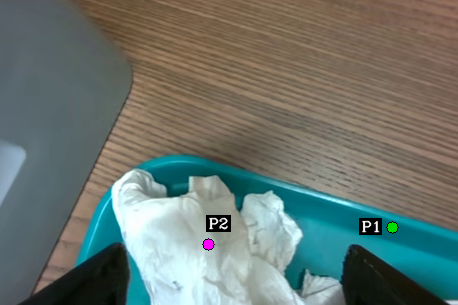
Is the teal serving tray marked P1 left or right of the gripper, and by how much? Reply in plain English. Probably 8.4 centimeters right.
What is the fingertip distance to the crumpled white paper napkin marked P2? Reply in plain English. 4.0 centimeters away.
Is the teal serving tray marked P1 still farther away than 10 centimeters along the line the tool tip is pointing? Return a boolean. false
